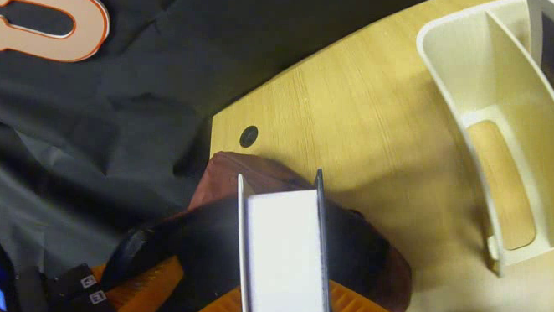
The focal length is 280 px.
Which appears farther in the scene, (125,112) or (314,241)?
(125,112)

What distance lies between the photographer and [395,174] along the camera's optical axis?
0.353 meters

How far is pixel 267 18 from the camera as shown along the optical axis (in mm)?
406

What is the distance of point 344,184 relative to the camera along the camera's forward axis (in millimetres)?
404

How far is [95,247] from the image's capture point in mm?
710

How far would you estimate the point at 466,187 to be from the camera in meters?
0.277

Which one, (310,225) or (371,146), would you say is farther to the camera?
(371,146)

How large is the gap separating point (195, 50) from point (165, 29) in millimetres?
83

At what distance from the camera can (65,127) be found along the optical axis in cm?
48.2

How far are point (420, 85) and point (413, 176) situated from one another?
0.165 meters

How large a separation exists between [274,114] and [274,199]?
451 mm

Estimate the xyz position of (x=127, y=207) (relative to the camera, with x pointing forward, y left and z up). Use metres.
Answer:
(0.734, 0.471, -0.177)

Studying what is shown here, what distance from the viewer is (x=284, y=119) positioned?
538 mm

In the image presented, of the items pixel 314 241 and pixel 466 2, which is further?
pixel 466 2

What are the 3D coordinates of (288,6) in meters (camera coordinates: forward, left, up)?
(0.382, -0.018, 0.284)

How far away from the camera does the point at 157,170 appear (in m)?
0.710

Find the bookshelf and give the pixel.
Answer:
(518, 140)

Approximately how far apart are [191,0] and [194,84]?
0.249m
